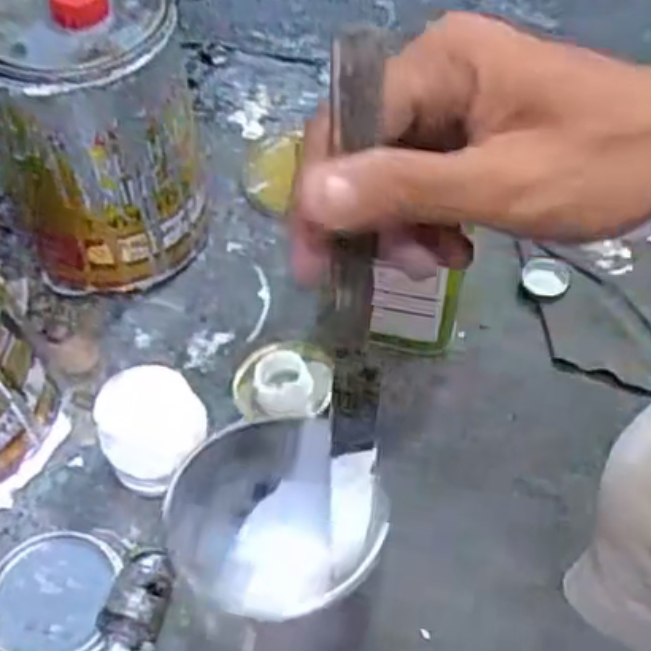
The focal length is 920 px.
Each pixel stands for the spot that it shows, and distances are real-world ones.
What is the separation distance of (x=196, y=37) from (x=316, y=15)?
0.432 ft

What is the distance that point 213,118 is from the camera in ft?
3.004

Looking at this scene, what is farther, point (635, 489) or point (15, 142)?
point (15, 142)

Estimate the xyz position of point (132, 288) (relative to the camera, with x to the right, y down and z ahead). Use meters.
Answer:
(-0.163, -0.031, 0.794)

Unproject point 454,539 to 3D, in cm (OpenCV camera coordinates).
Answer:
(9.5, 15.7, 65.9)

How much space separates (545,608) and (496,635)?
43 millimetres

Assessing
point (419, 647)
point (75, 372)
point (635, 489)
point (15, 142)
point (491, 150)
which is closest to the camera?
point (491, 150)

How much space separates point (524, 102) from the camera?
0.895 ft

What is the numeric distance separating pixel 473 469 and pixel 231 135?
0.416 metres

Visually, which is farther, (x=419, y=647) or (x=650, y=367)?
(x=650, y=367)

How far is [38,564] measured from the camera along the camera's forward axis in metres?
0.660

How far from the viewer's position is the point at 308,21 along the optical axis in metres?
1.003

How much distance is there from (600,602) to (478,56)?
0.287 m

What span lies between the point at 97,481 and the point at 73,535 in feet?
0.153

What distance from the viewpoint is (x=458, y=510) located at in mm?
668

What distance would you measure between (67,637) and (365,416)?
42.3 cm

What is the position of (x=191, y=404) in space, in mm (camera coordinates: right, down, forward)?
(-98, 58, 675)

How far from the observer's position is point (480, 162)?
10.61 inches

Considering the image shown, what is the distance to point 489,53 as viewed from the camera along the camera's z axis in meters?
0.275

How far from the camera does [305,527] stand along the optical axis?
16.14 inches

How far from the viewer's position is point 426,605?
631mm

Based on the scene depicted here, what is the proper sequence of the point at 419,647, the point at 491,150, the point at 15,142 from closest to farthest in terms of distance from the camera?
the point at 491,150 < the point at 419,647 < the point at 15,142

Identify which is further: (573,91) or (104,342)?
(104,342)
